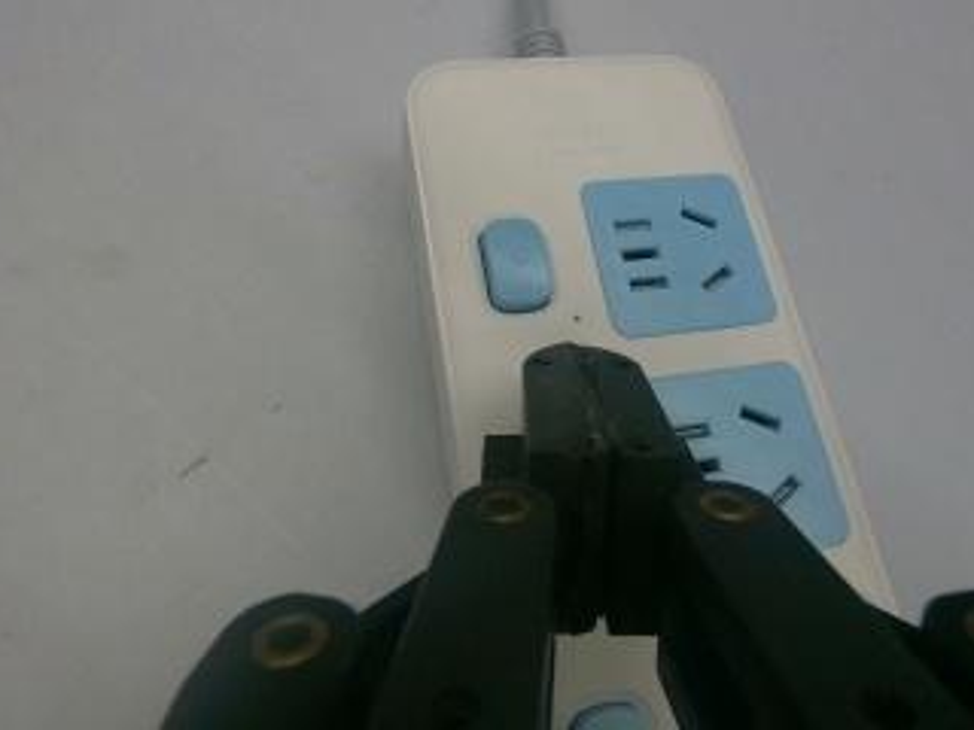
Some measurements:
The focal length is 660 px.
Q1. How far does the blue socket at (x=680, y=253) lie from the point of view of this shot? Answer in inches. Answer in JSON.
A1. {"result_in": 5.1}

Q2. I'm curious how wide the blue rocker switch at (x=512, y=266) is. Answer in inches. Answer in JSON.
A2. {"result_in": 0.5}

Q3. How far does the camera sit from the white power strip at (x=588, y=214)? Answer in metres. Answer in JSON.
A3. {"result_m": 0.130}

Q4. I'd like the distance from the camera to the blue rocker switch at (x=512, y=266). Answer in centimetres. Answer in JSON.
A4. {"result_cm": 12.2}

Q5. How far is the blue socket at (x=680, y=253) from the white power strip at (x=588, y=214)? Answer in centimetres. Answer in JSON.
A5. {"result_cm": 1.9}

